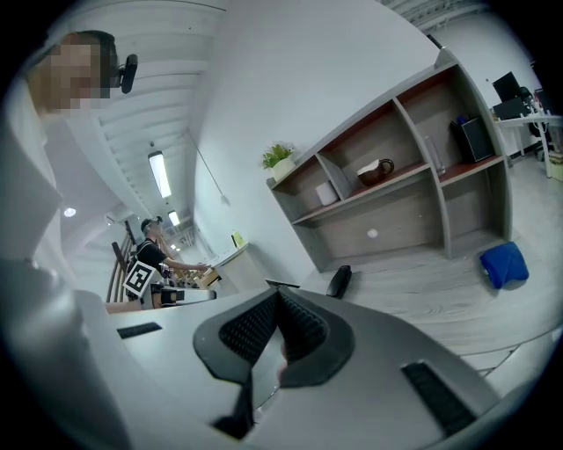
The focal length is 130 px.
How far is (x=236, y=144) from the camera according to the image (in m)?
0.952

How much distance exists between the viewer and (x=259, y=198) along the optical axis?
1.089 meters

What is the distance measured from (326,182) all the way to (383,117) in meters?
0.332

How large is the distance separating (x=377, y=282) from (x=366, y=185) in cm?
37.3

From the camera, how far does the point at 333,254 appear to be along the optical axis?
0.774 meters

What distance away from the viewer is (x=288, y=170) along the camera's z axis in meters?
0.599

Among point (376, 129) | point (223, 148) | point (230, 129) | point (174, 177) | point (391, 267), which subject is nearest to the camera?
point (376, 129)

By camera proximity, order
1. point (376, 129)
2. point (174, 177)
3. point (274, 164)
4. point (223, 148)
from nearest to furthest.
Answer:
point (376, 129) < point (274, 164) < point (223, 148) < point (174, 177)

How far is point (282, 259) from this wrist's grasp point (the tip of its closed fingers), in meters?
1.230

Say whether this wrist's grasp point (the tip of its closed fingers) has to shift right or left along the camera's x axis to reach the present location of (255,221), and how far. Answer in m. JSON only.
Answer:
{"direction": "left", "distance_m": 0.257}

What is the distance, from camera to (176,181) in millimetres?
2395

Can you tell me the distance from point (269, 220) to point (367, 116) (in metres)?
0.965

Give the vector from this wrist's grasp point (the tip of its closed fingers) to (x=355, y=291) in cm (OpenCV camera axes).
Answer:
(30.1, 21.6, 35.2)

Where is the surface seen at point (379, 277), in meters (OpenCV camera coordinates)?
(0.390, 0.214, 0.442)

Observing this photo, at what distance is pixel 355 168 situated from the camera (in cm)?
48.9

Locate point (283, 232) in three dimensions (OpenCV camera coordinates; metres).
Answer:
(0.014, 0.069, 1.087)

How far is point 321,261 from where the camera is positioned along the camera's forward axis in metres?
0.742

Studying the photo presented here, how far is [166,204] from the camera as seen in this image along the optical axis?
2868 millimetres

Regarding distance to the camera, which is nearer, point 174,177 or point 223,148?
point 223,148

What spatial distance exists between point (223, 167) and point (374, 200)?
1.342m

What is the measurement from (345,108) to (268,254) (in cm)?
136.7

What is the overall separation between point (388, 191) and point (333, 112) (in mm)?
390

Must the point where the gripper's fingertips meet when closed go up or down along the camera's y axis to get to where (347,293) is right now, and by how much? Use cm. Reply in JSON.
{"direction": "down", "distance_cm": 23.1}

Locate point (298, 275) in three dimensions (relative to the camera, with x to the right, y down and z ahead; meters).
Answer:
(0.163, 0.507, 1.252)

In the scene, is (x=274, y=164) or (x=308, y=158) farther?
(x=274, y=164)

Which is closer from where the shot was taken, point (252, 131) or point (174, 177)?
point (252, 131)

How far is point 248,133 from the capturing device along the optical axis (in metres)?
0.806
